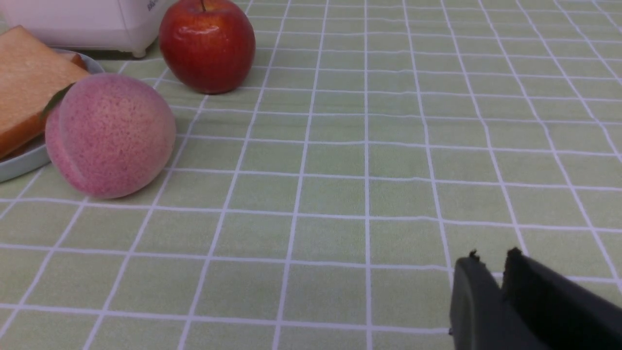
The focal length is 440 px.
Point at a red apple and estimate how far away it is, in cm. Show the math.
Location: (206, 40)
Endpoints: (159, 47), (255, 47)
Size in the image = 255 - 159 = 96 px
Actual size ~ 7.9 cm
Distance = focal length * actual size / size in the image = 440 * 7.9 / 96 = 36.2 cm
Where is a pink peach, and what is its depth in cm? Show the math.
Location: (111, 130)
Endpoints: (70, 185), (151, 86)
Size in the image = sqrt((151 - 70)**2 + (185 - 86)**2) = 128 px
Actual size ~ 7.9 cm
Distance = focal length * actual size / size in the image = 440 * 7.9 / 128 = 27.2 cm
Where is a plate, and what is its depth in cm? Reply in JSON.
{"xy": [20, 164], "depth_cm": 31.2}
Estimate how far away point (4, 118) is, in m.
0.314
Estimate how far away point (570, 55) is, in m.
0.453
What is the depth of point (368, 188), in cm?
31.0
